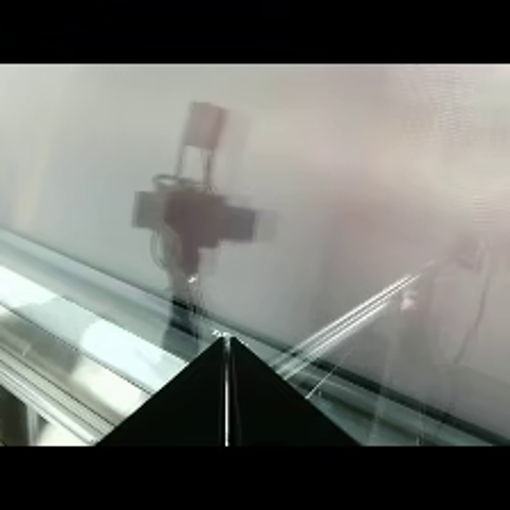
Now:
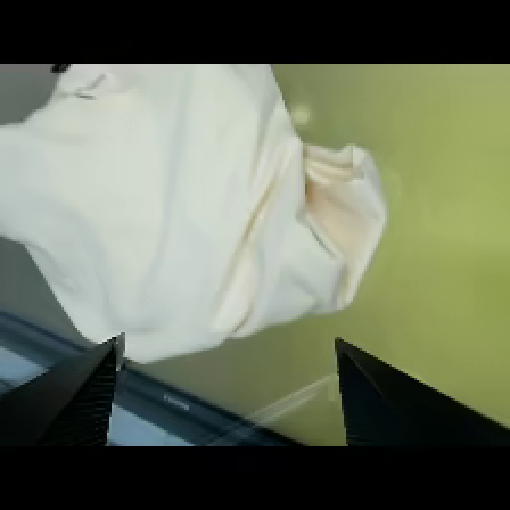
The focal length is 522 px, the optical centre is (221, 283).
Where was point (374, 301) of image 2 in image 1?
out of view
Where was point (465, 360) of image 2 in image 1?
out of view
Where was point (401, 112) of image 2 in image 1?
out of view
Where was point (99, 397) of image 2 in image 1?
on the gripper
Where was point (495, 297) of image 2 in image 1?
out of view
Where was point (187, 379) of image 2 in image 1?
[237, 302]
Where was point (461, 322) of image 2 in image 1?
out of view
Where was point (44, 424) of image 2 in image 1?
on the gripper
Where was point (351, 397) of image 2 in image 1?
on the gripper
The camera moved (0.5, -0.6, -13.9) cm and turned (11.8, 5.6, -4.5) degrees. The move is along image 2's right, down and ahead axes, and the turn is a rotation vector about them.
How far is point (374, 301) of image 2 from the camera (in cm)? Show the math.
Match in image 1: out of view, so can't triangulate
Estimated depth: about 34.9 cm
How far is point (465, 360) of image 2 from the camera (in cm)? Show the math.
Match in image 1: out of view, so can't triangulate
Estimated depth: about 31.9 cm
